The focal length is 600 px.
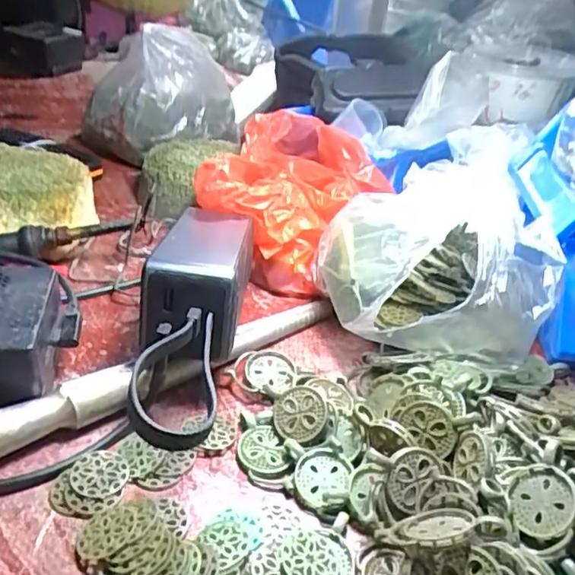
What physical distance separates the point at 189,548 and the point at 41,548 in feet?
0.207

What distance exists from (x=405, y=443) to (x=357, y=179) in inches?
9.00

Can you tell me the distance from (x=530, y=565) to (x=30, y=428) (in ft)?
0.731

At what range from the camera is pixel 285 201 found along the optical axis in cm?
41.2

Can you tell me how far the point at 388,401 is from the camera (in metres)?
0.325

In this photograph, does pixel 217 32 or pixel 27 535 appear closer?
pixel 27 535

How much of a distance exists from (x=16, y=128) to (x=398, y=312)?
1.509 feet

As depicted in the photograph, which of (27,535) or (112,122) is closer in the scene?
(27,535)

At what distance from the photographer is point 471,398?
1.070ft

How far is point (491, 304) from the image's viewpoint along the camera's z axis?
12.37 inches

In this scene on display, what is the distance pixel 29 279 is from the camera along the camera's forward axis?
323 millimetres

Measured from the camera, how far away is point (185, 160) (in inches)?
19.43

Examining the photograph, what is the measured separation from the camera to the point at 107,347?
35.8cm

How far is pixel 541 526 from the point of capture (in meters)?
0.245

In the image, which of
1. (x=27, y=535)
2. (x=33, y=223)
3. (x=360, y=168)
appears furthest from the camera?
(x=360, y=168)

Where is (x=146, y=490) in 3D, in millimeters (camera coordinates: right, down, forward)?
(-66, 95, 278)

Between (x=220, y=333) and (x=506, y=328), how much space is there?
0.523 feet

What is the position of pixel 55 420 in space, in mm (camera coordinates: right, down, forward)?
(-112, 65, 289)

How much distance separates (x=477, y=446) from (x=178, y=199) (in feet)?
0.984

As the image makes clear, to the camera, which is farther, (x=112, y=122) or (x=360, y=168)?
(x=112, y=122)

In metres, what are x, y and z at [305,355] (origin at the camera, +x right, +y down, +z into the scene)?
(0.011, 0.043, 0.373)

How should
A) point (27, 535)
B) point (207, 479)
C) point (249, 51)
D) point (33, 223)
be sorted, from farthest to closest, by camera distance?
1. point (249, 51)
2. point (33, 223)
3. point (207, 479)
4. point (27, 535)

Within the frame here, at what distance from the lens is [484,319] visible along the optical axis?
32.0 cm
